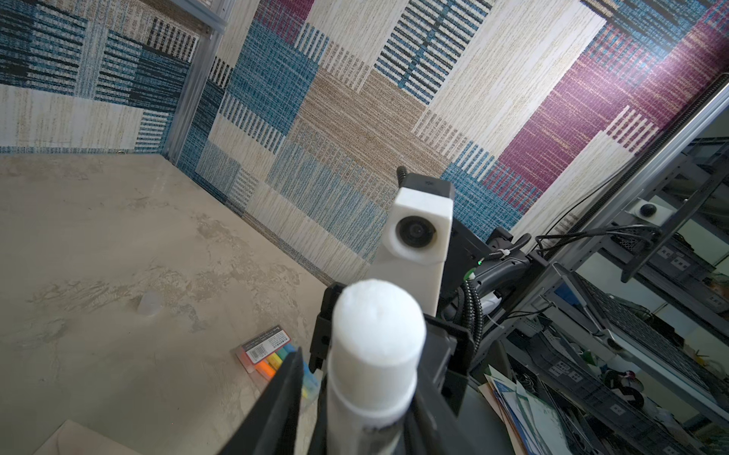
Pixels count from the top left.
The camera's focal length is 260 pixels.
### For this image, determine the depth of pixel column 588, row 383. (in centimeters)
175.2 centimeters

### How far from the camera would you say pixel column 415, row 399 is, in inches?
2.9 inches

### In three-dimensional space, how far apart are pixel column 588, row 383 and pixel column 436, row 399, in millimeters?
2539 millimeters

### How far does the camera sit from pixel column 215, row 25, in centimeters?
64.1 centimeters

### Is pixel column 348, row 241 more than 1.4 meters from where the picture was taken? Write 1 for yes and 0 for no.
0

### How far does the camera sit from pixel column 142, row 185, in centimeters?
59.6 centimeters

